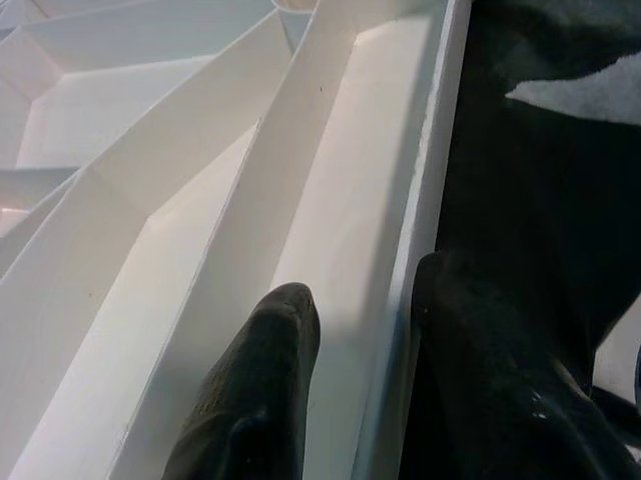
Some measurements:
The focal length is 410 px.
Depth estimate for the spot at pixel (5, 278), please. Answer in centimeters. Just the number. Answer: 14.2
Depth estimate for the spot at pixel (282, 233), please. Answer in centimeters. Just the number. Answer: 16.3
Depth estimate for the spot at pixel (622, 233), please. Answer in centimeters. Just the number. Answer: 11.3
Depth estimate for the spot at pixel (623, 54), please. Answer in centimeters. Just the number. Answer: 14.0
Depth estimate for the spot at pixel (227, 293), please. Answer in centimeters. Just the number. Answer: 13.4
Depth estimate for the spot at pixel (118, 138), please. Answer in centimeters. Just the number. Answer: 16.9
